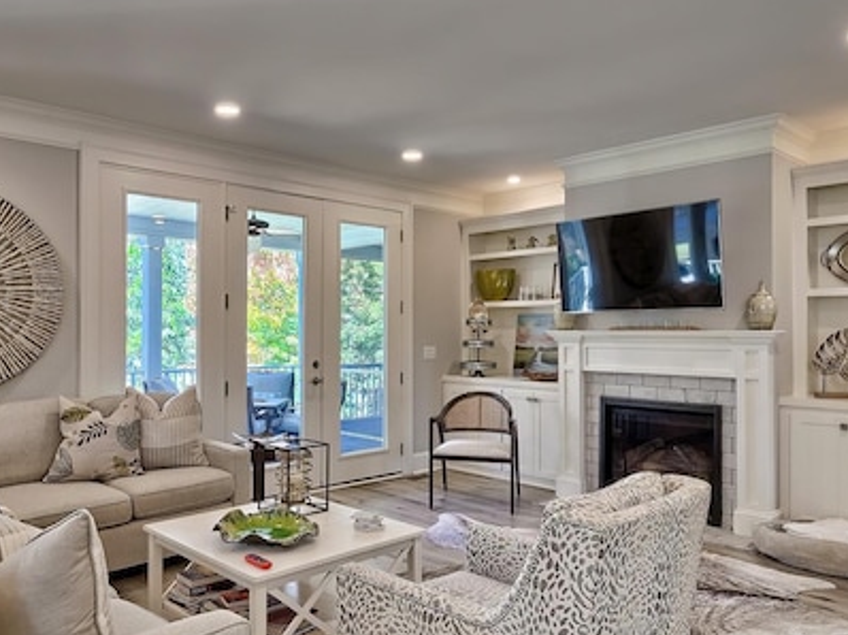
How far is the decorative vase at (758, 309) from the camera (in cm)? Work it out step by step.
Opposite edges: (760, 282), (760, 330)
True size ~ 29.5 cm
Size in pixels = 330 - 282 = 48 px
Focal length ~ 710 px
Distance from the camera = focal length * true size / size in pixels = 710 * 29.5 / 48 = 436.4 cm
